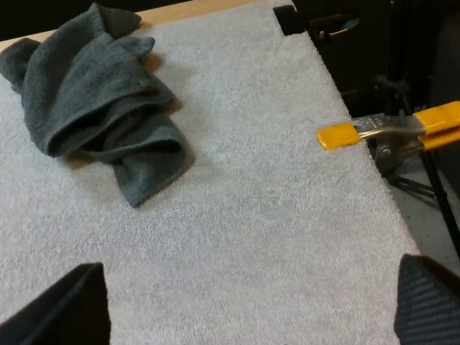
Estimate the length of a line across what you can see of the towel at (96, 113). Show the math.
Physical size ≈ 14.2 cm
Opposite edges: (35, 144), (160, 82)
Apparent size = √((160 − 35)² + (144 − 82)²) = 140 px
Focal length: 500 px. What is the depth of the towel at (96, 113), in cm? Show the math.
Depth = focal length × physical size ÷ apparent size = 500 × 14.2 ÷ 140 = 50.7 cm
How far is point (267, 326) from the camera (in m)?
0.34
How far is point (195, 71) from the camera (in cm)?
56.2
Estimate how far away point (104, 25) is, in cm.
59.3
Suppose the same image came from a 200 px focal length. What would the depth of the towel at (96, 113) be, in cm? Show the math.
Depth = focal length × physical size ÷ apparent size = 200 × 14.2 ÷ 140 = 20.3 cm
